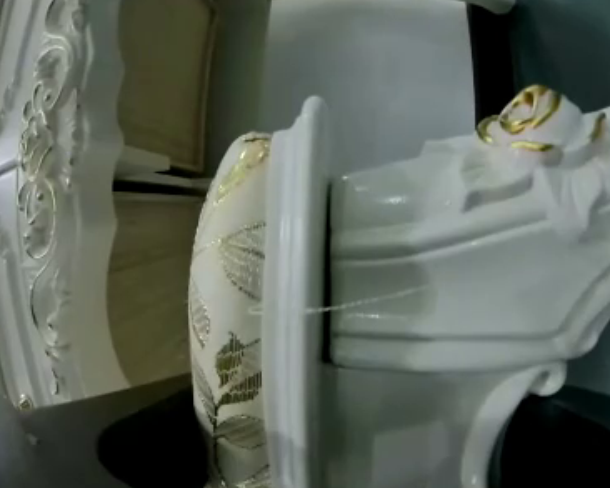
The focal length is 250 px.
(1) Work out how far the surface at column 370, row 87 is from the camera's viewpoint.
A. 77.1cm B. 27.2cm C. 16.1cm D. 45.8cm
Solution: D
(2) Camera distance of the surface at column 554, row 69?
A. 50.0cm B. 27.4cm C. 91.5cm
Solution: B
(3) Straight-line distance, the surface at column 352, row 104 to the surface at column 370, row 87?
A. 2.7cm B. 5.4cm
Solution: B
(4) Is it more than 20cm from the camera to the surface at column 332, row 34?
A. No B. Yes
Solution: B
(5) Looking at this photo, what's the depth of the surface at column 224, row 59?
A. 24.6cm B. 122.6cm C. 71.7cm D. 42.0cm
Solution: D
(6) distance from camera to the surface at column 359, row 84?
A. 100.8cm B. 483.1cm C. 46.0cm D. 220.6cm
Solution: C
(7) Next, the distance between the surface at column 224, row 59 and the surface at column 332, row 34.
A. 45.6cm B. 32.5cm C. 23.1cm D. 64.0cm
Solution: C
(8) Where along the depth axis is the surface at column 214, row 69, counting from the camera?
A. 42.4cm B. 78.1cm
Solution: A
